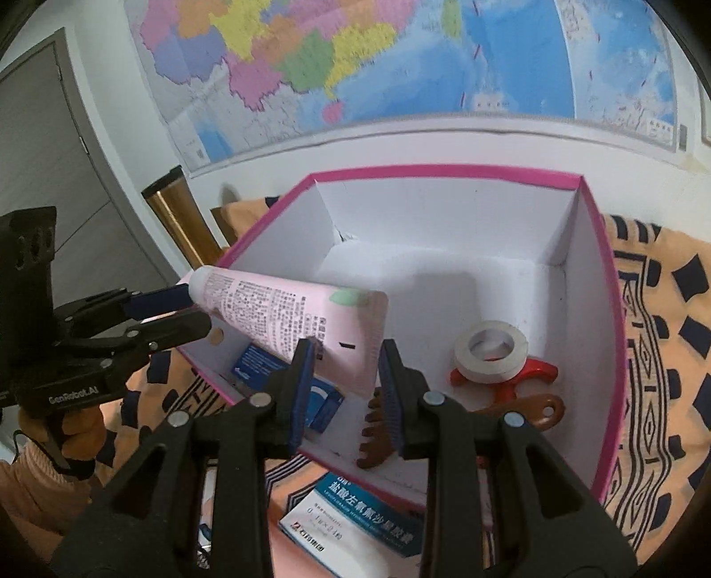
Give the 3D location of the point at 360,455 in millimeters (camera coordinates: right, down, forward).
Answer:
(11, 128, 170)

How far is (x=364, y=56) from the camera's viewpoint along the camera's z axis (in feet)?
0.721

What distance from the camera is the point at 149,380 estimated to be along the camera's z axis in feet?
0.967

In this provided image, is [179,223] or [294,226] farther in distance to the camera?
[179,223]

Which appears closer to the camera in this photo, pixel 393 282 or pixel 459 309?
pixel 459 309

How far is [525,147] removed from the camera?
203 millimetres

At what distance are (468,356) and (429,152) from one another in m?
0.217

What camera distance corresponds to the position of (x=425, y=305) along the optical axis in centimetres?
25.2

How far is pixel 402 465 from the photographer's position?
0.511 feet

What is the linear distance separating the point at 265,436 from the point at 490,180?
240mm

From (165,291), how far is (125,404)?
10.65 inches

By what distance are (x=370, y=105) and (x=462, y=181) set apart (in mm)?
140

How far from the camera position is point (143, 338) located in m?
0.114

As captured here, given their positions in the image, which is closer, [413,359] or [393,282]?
[413,359]

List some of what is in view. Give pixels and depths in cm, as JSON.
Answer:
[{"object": "blue medicine box", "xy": [327, 400], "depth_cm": 19.5}, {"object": "brown comb", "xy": [378, 440], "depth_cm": 17.0}, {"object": "pink tube", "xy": [285, 311], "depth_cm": 13.4}, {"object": "white tape roll", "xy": [491, 351], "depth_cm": 19.0}]

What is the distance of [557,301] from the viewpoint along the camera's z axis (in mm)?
194

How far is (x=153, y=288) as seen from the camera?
1.179 m

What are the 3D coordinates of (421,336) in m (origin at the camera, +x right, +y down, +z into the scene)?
(0.067, 0.050, 0.229)
